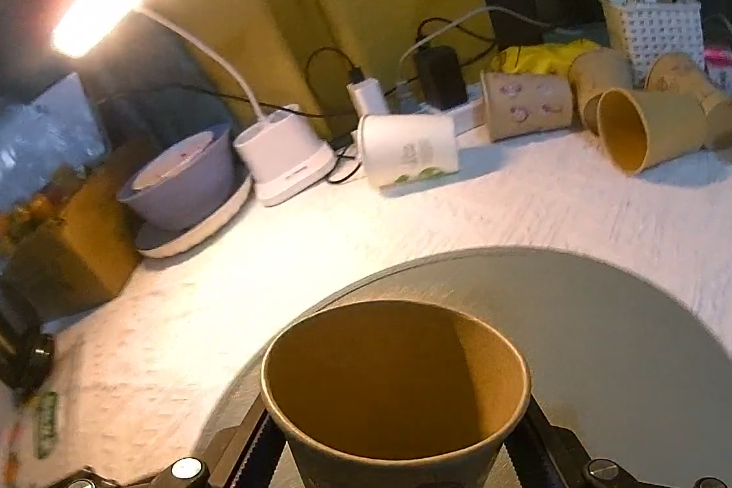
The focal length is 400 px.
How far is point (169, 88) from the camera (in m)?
0.420
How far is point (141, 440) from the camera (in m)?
0.241
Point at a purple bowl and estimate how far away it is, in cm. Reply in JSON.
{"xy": [184, 198], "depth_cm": 39.7}
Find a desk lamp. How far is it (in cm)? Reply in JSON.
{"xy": [281, 151], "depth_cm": 43.9}
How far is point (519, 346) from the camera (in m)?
0.204
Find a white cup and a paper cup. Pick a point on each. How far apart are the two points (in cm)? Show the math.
White cup: at (400, 148), depth ≈ 33.0 cm
Paper cup: at (646, 128), depth ≈ 22.6 cm
Gap in the image plane ≈ 17.3 cm
Depth gap = 33.0 − 22.6 = 10.4 cm
Distance = √(gap in the image plane² + depth gap²) = √(17.3² + 10.4²) = 20.2 cm
